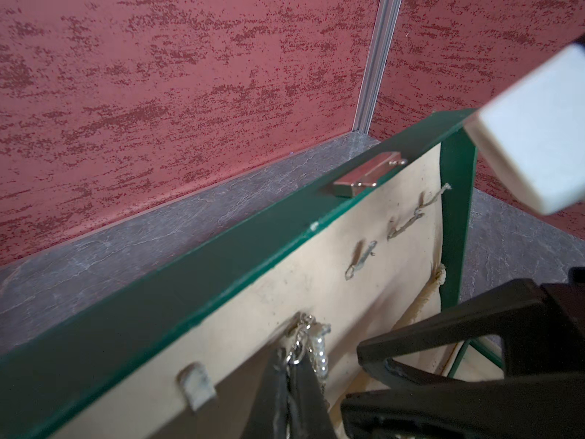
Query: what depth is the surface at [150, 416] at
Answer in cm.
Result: 6.7 centimetres.
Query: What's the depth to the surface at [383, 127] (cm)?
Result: 66.2 centimetres.
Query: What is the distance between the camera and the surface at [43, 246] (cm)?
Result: 33.9 centimetres.
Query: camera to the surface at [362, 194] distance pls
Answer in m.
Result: 0.081 metres.
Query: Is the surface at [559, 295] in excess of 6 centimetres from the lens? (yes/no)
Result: Yes.
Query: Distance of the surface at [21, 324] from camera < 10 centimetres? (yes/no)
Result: No.
